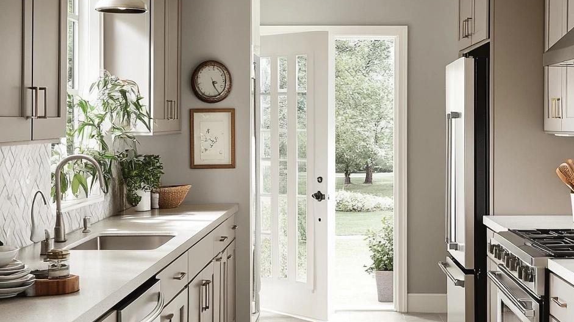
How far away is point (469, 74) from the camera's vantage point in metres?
4.15

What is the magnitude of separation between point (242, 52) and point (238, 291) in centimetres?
158

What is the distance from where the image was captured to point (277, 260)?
5841 millimetres

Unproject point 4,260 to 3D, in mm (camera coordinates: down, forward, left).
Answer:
(305, 2355, 860)

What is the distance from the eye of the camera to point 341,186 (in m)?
10.4

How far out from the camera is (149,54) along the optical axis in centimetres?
430

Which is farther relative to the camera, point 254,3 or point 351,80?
point 351,80

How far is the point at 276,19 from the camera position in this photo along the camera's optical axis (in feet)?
19.9

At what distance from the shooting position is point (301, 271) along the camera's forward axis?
580cm

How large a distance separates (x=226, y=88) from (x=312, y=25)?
141cm

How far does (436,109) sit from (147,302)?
373 cm

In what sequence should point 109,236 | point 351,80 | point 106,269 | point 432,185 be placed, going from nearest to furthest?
point 106,269 < point 109,236 < point 432,185 < point 351,80

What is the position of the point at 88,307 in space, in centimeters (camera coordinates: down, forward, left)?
(41, 214, 55)

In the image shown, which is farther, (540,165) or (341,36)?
(341,36)

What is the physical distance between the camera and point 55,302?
7.31 feet

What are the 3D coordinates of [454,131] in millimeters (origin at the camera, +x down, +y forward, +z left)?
(-176, 4418, -1005)

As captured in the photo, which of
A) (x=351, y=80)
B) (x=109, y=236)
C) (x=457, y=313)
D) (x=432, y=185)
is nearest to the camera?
(x=109, y=236)

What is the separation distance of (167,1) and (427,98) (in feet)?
7.61

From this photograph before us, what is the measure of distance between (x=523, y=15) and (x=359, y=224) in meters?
6.29

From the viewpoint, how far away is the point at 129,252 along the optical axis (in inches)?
122

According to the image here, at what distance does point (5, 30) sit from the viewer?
2297 millimetres

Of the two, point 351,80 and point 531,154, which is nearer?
point 531,154

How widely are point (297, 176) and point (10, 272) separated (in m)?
3.56
